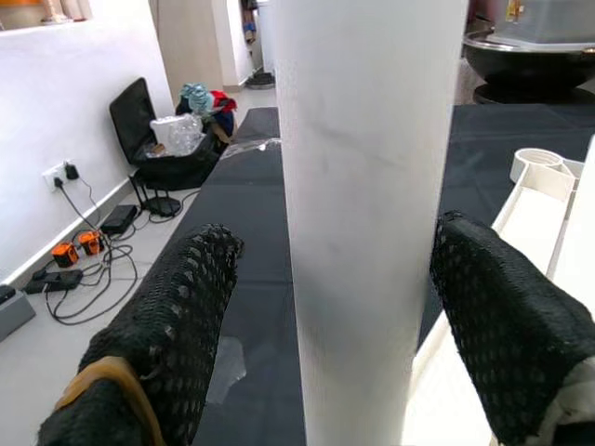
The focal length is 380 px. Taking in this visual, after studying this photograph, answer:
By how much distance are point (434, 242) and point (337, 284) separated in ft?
0.10

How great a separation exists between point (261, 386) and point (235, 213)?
0.23m

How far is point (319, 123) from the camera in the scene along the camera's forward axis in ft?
0.23

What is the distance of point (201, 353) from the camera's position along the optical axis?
70 mm

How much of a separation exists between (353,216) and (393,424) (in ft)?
0.23

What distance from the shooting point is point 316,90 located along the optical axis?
0.07 m

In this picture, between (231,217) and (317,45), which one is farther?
(231,217)

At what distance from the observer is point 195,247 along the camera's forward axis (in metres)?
0.08

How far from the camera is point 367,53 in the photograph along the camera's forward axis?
0.198 feet

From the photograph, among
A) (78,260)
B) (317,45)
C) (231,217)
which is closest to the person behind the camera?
(317,45)

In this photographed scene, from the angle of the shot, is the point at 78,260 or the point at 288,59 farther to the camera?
the point at 78,260

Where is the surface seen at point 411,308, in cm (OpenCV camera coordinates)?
(2.6, 2.1, 8.7)

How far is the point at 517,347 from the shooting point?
0.06 meters

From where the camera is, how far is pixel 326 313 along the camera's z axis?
0.284 feet

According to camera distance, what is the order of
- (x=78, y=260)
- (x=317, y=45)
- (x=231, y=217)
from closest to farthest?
(x=317, y=45)
(x=231, y=217)
(x=78, y=260)

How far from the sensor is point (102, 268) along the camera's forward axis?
4.571 feet

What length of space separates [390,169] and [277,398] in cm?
22.6

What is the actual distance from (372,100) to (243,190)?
0.43 m

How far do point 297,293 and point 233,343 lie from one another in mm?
214

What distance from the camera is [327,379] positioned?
0.317ft

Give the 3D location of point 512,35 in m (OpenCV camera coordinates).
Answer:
(0.509, -0.433, 0.900)

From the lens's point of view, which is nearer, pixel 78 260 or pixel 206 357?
pixel 206 357

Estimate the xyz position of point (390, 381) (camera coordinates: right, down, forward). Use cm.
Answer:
(2.3, 4.2, 9.6)
